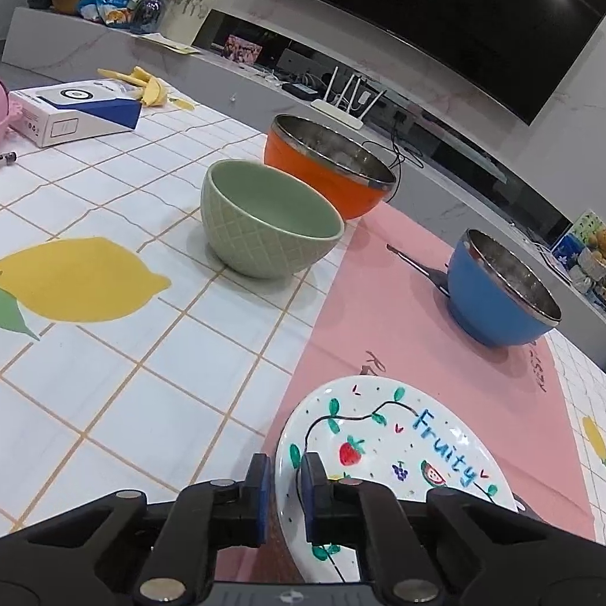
Query: What's the small green bowl at x=245, y=235's width (centimetres)?
Result: 8.3 cm
Query: What's nearer the camera in this picture, the orange steel-lined bowl at x=303, y=148 or the small green bowl at x=245, y=235?
Result: the small green bowl
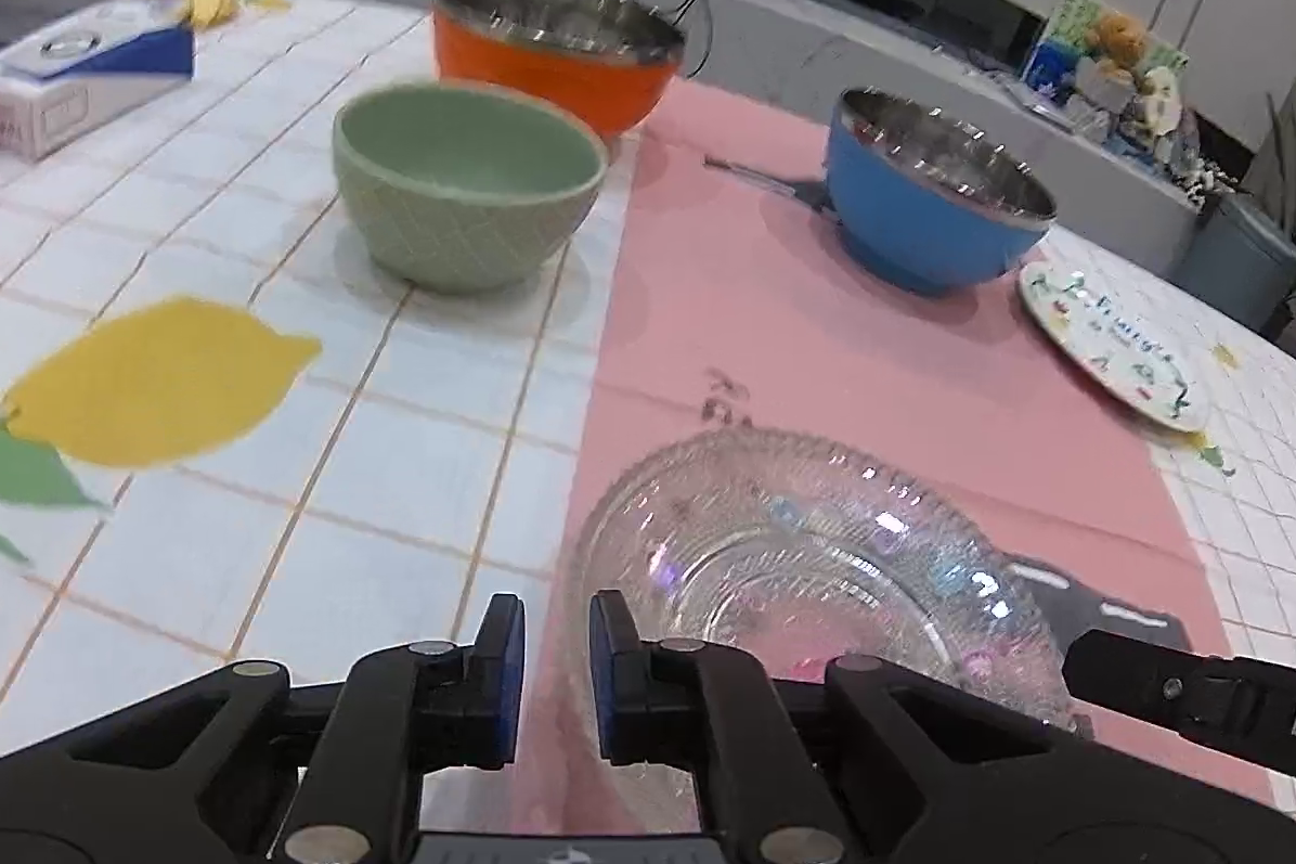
Query: What's the pale green bowl at x=476, y=206's width (centimetres)?
Result: 8.4 cm
Query: What's nearer the camera in this picture, the orange steel-lined bowl at x=591, y=50 or the pale green bowl at x=476, y=206?
Result: the pale green bowl
